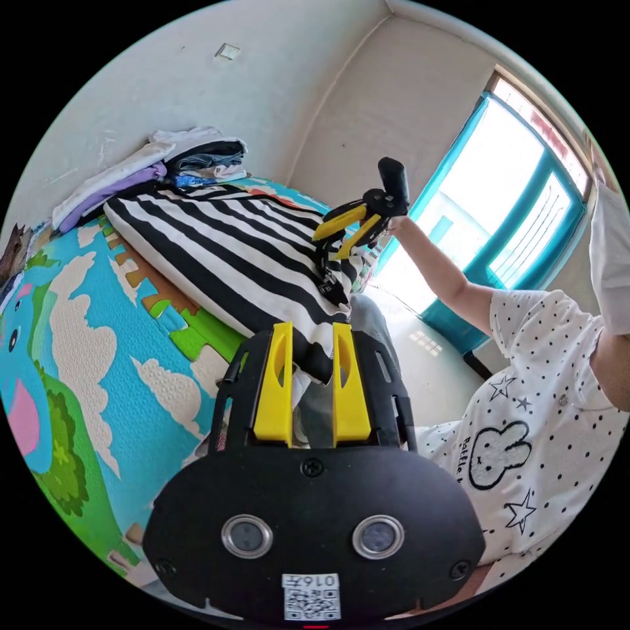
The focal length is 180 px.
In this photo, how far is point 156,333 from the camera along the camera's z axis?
0.193 m

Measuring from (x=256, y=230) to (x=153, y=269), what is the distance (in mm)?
255

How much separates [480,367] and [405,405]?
2941 mm

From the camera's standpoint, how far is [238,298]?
0.260 metres

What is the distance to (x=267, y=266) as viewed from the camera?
329mm

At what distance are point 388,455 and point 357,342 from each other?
0.061m

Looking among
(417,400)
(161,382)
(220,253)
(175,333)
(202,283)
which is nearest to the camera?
(161,382)

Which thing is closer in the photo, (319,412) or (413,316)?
(319,412)

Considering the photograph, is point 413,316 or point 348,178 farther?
point 413,316

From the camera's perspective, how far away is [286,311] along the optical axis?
269 millimetres

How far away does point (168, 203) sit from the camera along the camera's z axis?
36.4cm

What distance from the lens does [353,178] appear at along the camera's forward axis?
1.459m

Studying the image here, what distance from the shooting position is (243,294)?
268 millimetres

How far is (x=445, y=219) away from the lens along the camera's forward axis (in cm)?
152.7

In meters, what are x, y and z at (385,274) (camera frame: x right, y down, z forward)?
(0.855, -0.579, 2.158)

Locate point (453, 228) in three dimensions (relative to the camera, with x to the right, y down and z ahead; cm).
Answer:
(149.7, -102.1, 153.8)

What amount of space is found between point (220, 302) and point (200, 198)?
467 millimetres

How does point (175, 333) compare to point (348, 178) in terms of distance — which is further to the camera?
point (348, 178)

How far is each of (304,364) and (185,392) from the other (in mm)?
152

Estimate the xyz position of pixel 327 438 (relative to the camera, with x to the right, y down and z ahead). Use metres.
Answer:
(0.030, 0.324, 0.448)

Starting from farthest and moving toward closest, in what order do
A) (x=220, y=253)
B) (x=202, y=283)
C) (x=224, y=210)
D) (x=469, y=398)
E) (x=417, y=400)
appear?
1. (x=469, y=398)
2. (x=417, y=400)
3. (x=224, y=210)
4. (x=220, y=253)
5. (x=202, y=283)

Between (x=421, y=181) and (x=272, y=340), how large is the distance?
6.521ft

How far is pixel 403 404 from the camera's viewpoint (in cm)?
6.9
